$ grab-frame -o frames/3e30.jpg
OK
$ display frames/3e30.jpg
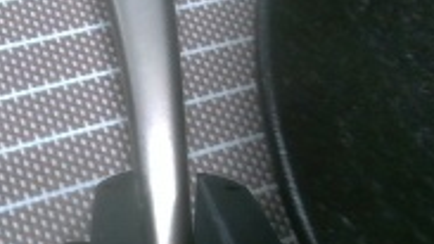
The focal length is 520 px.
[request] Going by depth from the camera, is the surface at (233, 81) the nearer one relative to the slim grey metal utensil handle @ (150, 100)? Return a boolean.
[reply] False
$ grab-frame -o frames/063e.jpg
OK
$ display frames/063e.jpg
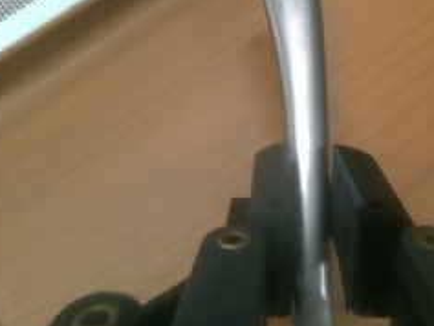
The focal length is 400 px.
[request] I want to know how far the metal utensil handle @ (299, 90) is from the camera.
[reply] 9.5 cm.
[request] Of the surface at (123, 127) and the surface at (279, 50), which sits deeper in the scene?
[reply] The surface at (123, 127).
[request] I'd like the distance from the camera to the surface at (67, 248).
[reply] 13.6 cm.
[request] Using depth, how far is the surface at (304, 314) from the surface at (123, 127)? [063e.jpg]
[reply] 9.0 cm.
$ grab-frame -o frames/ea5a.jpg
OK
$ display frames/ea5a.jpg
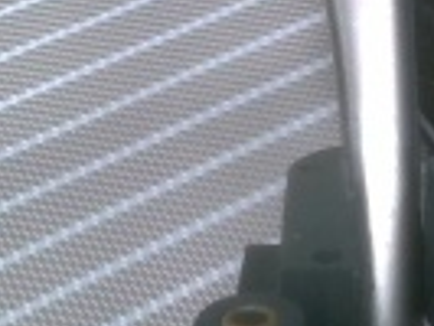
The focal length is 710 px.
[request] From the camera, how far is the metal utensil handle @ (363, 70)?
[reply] 9.6 cm.
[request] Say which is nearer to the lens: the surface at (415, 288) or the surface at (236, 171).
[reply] The surface at (415, 288).
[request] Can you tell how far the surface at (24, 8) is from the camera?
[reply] 19.5 cm.
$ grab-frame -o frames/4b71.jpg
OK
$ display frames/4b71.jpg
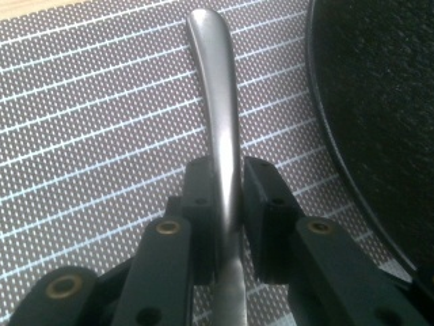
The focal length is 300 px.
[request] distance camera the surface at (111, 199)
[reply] 10.4 cm.
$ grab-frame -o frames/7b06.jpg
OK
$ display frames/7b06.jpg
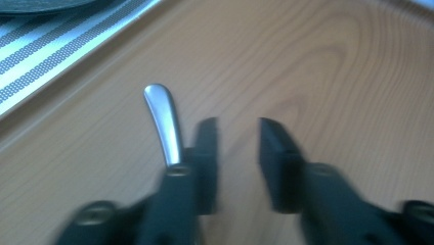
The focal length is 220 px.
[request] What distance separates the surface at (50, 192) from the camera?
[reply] 12.8 cm.
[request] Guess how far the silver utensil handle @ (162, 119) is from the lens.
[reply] 15.1 cm.
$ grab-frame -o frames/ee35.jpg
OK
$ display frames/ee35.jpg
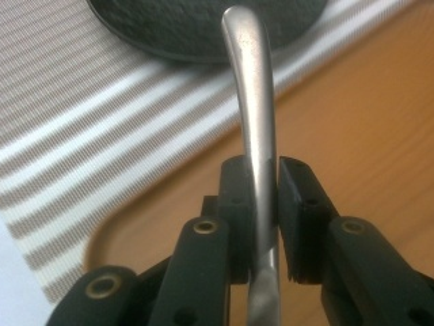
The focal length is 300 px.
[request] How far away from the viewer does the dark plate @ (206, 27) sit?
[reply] 23.7 cm.
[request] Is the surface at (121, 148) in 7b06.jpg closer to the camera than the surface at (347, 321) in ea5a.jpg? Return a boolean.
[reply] False
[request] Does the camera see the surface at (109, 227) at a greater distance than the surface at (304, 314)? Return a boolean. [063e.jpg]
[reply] True
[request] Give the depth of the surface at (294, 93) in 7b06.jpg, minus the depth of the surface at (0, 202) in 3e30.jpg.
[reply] 7.1 cm.
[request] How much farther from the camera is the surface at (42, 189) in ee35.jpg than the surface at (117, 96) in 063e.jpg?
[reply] 4.9 cm.
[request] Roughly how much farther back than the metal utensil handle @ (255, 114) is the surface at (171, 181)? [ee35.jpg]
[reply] 9.5 cm.
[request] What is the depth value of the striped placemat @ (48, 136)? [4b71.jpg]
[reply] 10.6 cm.
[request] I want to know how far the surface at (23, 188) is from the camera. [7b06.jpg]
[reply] 12.7 cm.
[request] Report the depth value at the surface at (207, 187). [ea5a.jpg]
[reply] 17.6 cm.
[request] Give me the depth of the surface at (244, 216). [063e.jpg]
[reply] 8.4 cm.
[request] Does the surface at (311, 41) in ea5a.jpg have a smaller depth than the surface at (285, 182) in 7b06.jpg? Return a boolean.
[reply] False
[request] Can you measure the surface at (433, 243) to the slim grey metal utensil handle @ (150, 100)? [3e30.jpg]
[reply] 6.4 cm.
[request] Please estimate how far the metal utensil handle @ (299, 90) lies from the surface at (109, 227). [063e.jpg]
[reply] 7.9 cm.
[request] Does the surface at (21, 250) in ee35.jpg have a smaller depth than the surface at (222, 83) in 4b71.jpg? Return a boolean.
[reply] False
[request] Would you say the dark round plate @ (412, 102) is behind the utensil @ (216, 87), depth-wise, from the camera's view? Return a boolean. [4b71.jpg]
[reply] True
